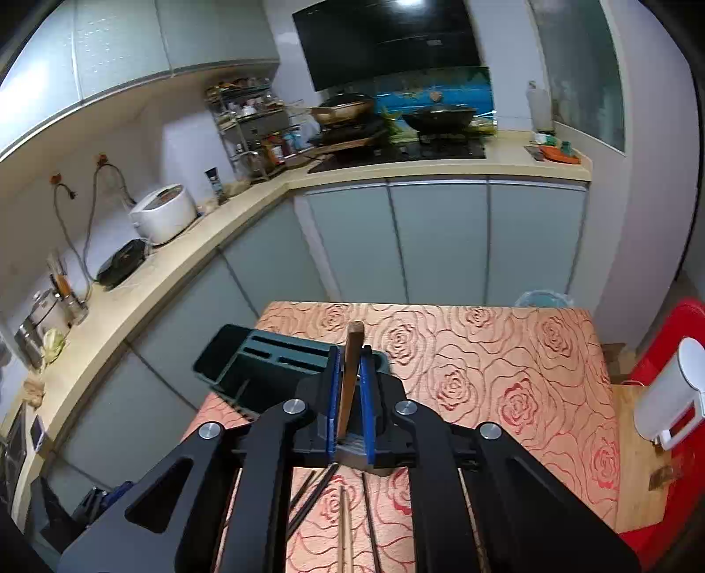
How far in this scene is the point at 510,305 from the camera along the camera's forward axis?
105.8cm

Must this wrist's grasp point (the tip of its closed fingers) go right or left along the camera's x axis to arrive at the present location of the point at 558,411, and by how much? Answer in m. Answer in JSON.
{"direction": "right", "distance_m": 0.276}

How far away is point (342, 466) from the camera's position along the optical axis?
0.291 metres

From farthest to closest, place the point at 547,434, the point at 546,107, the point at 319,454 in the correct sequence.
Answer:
the point at 546,107 → the point at 547,434 → the point at 319,454

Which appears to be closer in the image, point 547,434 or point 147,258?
point 547,434

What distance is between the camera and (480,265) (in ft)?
3.292

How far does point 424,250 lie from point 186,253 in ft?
2.893

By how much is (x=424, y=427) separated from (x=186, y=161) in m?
1.366

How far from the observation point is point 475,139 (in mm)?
1044

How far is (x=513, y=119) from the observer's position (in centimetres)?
97.0

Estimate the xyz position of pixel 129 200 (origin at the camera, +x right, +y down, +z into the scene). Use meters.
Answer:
(-1.092, -0.439, 0.953)

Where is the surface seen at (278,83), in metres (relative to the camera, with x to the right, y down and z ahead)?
(-0.436, -1.251, 1.260)

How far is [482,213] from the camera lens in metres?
0.864

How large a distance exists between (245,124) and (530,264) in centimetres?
148.9

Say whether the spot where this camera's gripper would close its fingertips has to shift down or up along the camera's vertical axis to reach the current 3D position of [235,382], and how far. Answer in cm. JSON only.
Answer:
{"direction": "down", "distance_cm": 6.3}

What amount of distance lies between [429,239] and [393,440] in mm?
1029

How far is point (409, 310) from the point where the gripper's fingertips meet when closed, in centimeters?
36.5

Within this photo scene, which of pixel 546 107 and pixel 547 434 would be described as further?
pixel 546 107

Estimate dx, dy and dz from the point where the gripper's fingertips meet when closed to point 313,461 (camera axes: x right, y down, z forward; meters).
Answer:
(-0.011, 0.012, -0.064)

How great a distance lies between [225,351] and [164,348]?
1.751 feet

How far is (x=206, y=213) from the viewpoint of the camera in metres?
1.074

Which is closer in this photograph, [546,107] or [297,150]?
[546,107]

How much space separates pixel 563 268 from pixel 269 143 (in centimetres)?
153.7

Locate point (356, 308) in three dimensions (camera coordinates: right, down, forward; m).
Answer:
(0.011, 0.037, 0.519)

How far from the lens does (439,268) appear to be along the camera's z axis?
1096 mm

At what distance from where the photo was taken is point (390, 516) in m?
0.226

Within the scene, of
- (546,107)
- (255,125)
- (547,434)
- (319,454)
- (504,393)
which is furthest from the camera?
(255,125)
